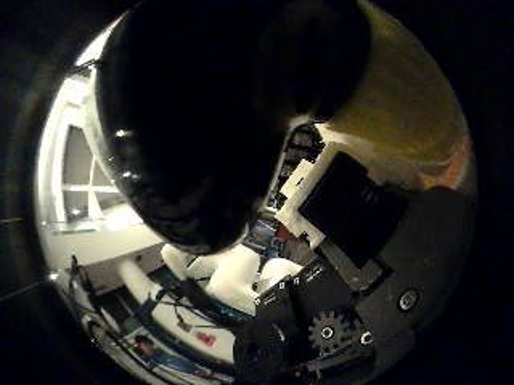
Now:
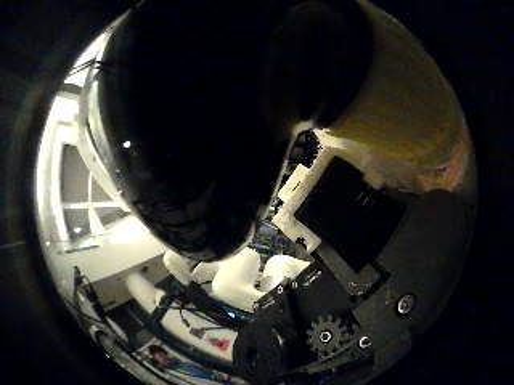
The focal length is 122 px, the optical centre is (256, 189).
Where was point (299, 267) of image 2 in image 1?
[295, 268]
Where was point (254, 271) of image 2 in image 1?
[252, 272]
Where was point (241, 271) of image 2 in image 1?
[240, 271]
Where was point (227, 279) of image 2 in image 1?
[225, 279]
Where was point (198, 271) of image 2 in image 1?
[194, 267]
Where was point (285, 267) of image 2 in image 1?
[283, 270]
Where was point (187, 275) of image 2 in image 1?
[183, 270]
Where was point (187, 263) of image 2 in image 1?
[184, 258]
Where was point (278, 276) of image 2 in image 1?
[277, 279]
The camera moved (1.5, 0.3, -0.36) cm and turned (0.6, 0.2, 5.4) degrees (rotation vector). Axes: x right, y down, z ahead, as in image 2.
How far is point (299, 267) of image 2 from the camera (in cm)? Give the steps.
Same point in image 1: (295, 268)
Lens distortion: too large to triangulate
Depth ~ 27.9 cm
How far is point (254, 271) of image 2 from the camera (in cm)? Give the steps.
Same point in image 1: (252, 272)
Lens distortion: too large to triangulate
Depth ~ 26.2 cm
